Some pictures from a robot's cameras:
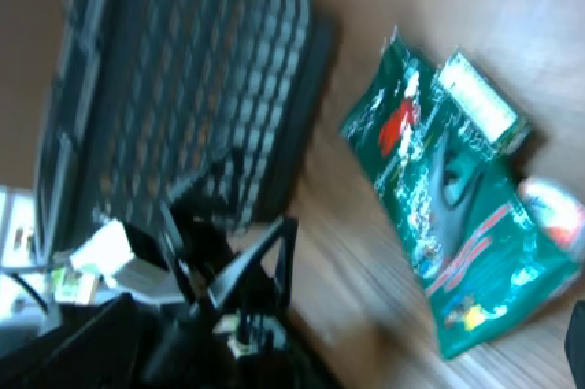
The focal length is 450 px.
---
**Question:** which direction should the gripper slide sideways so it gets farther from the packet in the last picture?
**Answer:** left

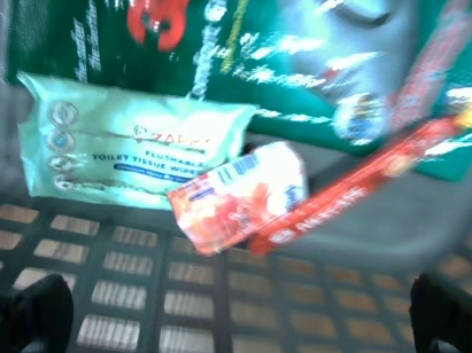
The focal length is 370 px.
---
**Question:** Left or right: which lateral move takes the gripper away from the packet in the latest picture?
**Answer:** right

